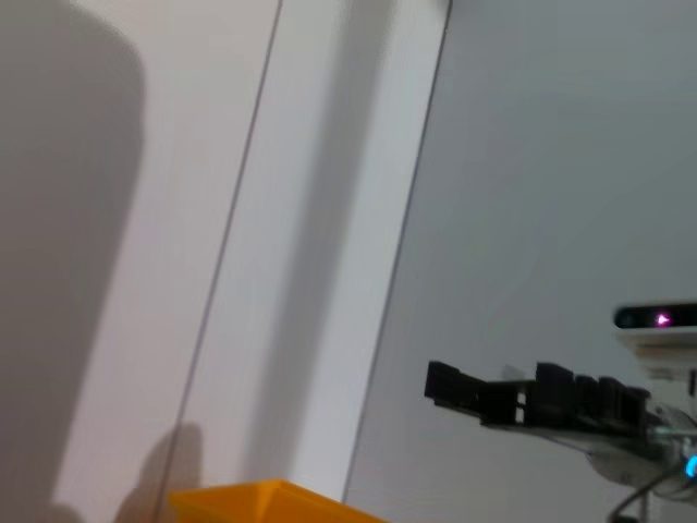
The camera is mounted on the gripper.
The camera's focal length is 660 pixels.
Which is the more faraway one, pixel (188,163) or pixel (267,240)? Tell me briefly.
pixel (267,240)
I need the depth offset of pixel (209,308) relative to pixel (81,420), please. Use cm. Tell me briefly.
Close to 8.1 cm.
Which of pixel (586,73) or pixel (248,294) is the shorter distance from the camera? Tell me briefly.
pixel (248,294)
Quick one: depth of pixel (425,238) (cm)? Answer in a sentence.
The depth is 71.0 cm.
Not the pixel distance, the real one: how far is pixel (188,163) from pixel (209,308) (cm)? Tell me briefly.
Approximately 10.4 cm.
